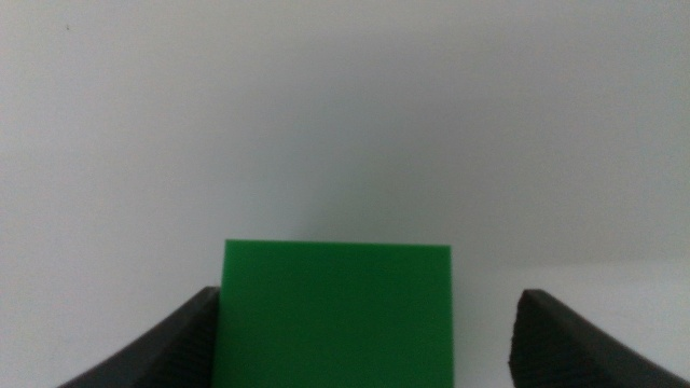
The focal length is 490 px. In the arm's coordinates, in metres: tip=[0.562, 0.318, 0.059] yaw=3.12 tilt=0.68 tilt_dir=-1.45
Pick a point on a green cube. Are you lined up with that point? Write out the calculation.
Green cube: pixel (336, 314)
Going straight down, the gripper lands at: (372, 323)
Error right in the image ≈ -0.007 m
Error up in the image ≈ 0.002 m
Image right, in the arm's axes = (cos(yaw), sin(yaw)) = (cos(3.12), sin(3.12)) = (-1.000, 0.022)
Image up, in the arm's axes = (-sin(yaw), cos(yaw)) = (-0.022, -1.000)
Move = error right × image right + error up × image up = -0.007 × (-1.000, 0.022) + 0.002 × (-0.022, -1.000) = (0.007, -0.002) m
New position = tip + move = (0.562, 0.318) + (0.007, -0.002) = (0.569, 0.316) m
Length of the move = √(0.007² + (-0.002)²) = 0.007 m
Lined up (within 0.02 m)? 0.007 < 0.02, so yes
